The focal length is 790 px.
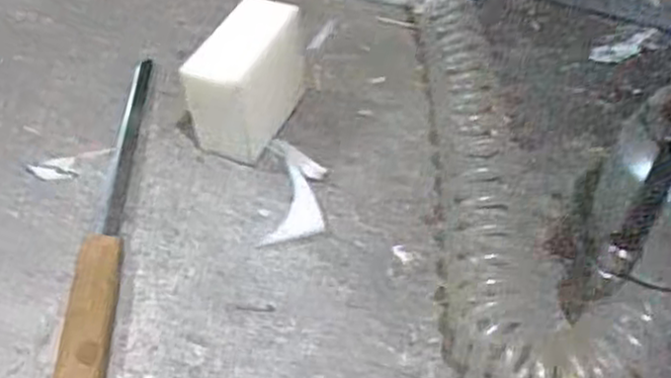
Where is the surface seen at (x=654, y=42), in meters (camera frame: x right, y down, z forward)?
(0.314, -0.145, 0.792)

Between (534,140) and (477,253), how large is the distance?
5.53 inches

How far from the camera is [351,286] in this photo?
0.587 meters

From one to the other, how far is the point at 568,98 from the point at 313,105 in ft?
0.769

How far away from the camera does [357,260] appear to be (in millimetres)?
602

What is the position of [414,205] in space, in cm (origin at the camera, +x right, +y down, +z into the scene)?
(6.4, 1.3, 64.4)

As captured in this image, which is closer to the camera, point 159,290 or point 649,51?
point 159,290

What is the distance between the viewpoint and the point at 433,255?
0.601 meters

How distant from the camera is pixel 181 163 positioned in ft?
2.215

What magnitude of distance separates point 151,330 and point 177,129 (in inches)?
8.23

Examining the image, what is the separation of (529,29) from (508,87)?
10.5cm

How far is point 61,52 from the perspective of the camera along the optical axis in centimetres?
78.5

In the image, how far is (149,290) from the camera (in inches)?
22.98

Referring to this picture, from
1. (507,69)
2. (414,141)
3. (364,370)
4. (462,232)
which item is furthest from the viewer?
(507,69)

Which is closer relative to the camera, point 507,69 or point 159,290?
point 159,290

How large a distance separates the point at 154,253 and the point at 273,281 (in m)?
0.099

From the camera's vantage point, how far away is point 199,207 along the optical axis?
2.090ft

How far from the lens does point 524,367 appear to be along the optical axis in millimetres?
532

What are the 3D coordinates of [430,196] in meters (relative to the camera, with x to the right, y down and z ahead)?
(0.078, 0.006, 0.649)

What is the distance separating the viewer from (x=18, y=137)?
28.08 inches

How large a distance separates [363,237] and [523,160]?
160 millimetres

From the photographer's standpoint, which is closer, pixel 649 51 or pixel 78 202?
pixel 78 202

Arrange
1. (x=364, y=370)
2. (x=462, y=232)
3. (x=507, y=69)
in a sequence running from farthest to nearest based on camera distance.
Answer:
1. (x=507, y=69)
2. (x=462, y=232)
3. (x=364, y=370)
